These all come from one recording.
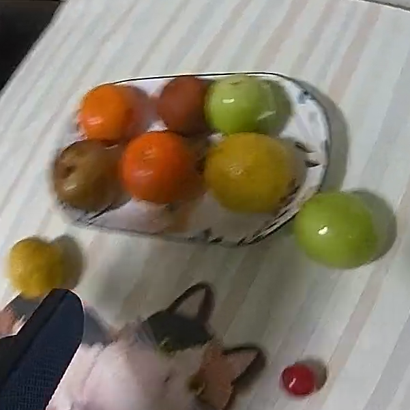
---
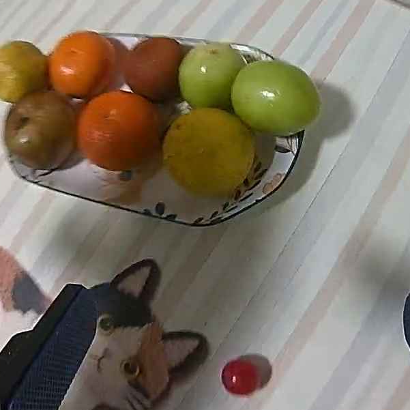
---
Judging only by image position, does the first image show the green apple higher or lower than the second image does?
lower

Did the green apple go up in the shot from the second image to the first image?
no

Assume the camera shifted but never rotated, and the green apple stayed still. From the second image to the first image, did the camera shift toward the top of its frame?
yes

